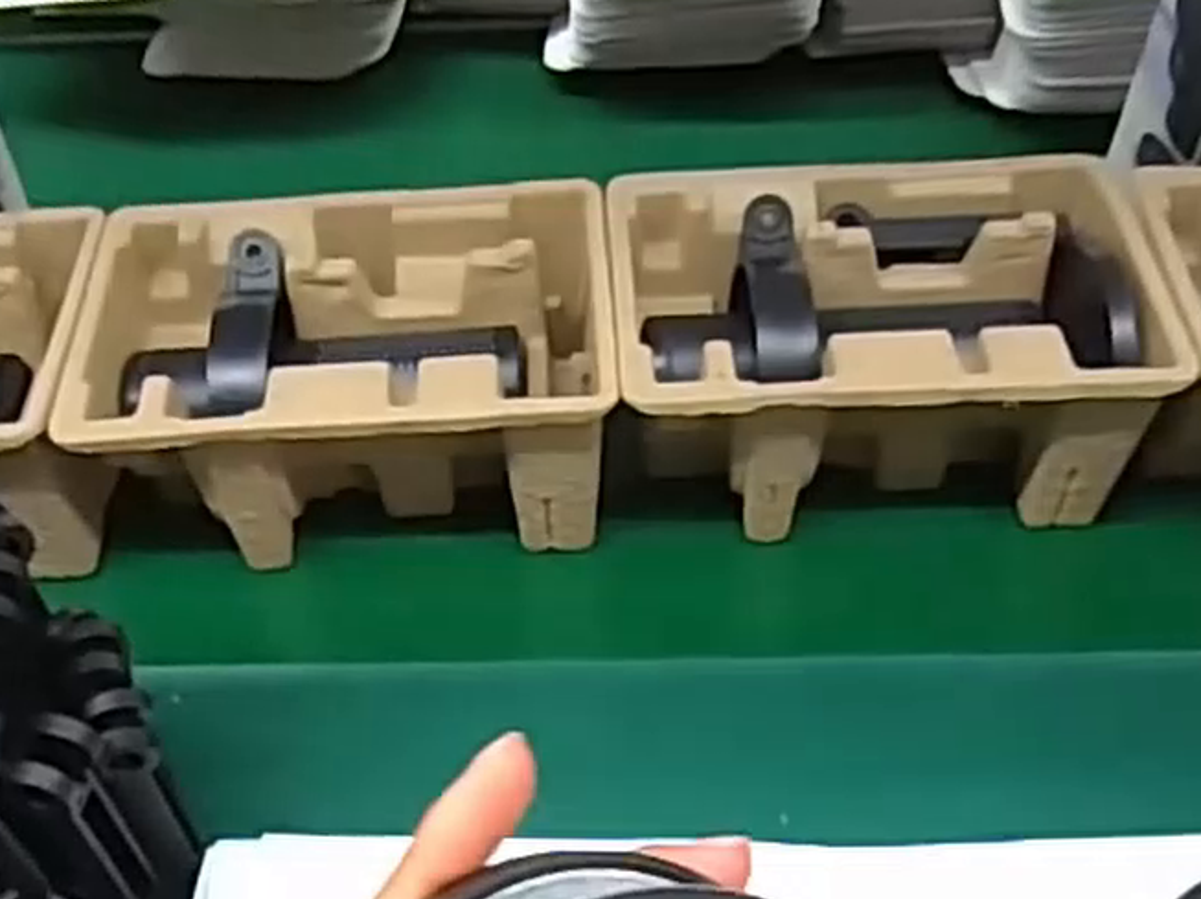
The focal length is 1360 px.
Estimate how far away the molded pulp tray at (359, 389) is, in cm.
61.2
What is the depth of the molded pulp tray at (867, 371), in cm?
60.6
